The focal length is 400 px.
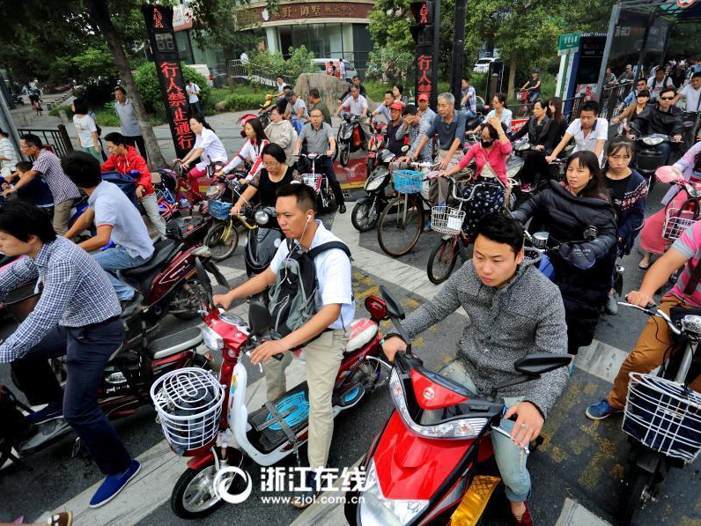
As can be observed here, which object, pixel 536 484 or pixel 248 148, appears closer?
pixel 536 484

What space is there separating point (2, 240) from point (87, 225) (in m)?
2.11

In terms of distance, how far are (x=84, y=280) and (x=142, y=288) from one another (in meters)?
1.43

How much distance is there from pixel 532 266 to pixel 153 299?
3.54m

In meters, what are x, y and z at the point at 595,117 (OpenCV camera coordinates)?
(3.73, -2.21, 6.01)

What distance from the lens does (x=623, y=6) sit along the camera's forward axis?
12.2 metres

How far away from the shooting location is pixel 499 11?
1806 cm

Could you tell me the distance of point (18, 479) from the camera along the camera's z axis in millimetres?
3013

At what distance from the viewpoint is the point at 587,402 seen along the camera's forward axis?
10.9 ft

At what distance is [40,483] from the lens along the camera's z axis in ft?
9.75

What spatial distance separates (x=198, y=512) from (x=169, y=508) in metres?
0.27

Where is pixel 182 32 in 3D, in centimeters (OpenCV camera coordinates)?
(-1316, -1816, 3240)

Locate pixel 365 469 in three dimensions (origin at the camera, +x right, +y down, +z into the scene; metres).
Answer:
(0.08, 1.07, 2.11)

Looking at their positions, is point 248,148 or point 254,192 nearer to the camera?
point 254,192

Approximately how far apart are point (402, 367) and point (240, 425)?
3.59 ft

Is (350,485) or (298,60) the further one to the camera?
(298,60)

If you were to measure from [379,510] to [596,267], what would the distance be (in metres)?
2.41

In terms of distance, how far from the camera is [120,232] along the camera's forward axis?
377cm

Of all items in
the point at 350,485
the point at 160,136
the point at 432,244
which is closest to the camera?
the point at 350,485

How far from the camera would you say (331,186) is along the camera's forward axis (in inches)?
300

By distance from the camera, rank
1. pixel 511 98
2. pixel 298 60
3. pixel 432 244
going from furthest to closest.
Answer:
pixel 298 60
pixel 511 98
pixel 432 244

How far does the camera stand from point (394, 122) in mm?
7652

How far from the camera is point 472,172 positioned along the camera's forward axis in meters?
5.44
